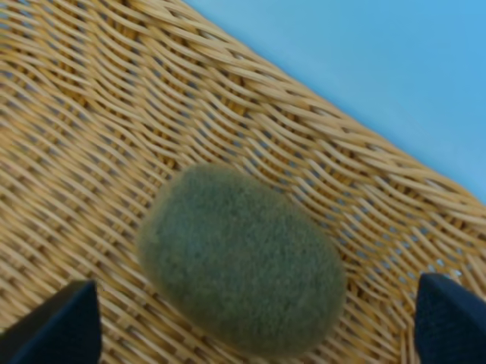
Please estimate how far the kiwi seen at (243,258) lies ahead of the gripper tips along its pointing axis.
30 millimetres
